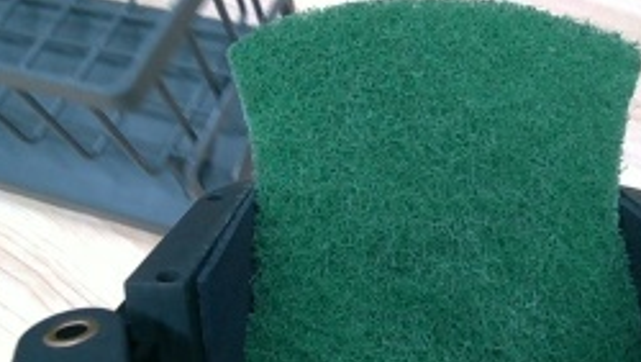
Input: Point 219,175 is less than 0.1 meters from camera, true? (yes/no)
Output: No.
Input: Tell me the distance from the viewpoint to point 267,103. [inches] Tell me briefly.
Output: From where the picture was taken, point 267,103 is about 3.6 inches away.
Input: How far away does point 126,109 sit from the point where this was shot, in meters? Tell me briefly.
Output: Point 126,109 lies at roughly 0.158 meters from the camera.
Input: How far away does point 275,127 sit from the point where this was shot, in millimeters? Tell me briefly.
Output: From the viewpoint of this photo, point 275,127 is 91 millimeters away.
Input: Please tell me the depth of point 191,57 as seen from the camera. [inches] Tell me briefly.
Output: The camera is separated from point 191,57 by 9.9 inches.
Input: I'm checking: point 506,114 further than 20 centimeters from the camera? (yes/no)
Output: No.
